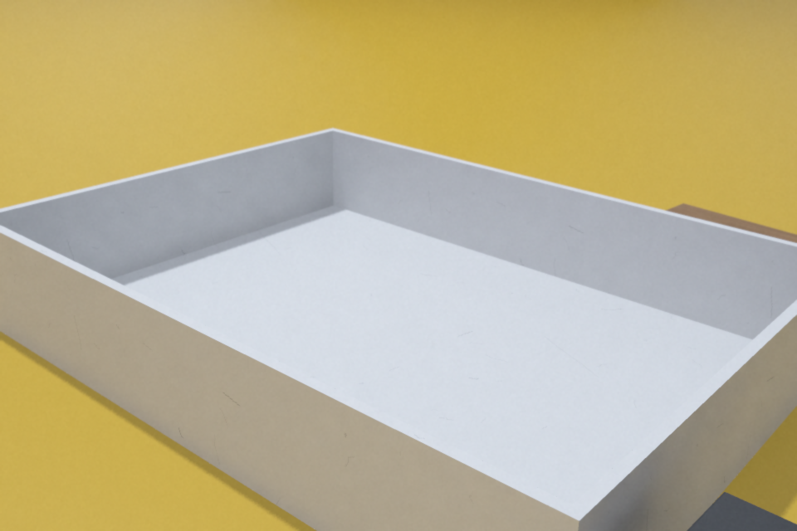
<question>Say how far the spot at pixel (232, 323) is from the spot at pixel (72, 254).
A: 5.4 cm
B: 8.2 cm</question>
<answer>B</answer>
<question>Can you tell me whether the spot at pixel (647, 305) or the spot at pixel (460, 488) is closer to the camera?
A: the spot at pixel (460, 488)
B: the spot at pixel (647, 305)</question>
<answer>A</answer>
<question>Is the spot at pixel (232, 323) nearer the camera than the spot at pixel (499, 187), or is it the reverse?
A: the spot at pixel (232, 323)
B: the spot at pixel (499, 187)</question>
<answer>A</answer>
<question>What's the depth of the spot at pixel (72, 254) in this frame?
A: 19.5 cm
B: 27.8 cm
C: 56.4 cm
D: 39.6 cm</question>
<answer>D</answer>
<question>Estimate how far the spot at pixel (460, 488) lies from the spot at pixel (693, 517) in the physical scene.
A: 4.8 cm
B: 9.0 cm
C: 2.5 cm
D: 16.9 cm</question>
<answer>B</answer>
